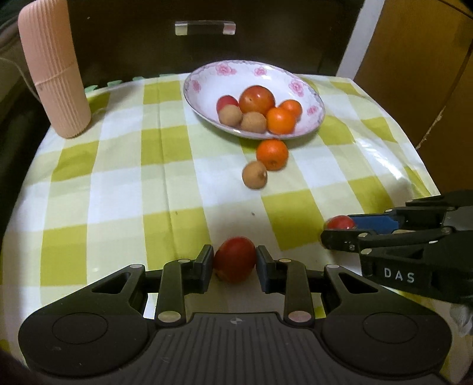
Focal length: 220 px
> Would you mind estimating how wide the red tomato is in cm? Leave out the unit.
2.7
